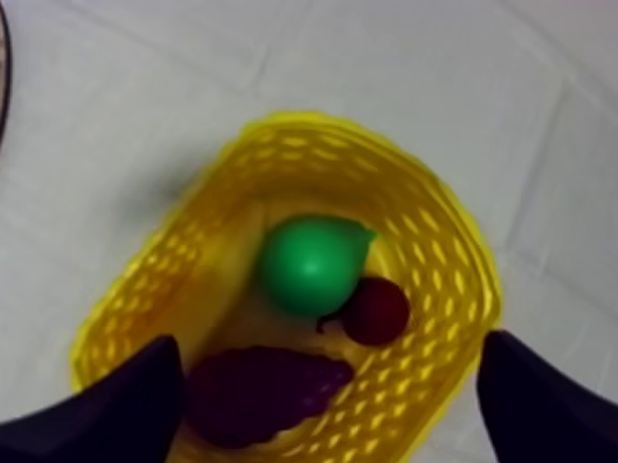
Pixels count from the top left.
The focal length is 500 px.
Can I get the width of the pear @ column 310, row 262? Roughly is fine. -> 6 cm.
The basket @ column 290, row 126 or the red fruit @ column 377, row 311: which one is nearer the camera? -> The basket.
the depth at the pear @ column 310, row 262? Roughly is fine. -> 28 cm.
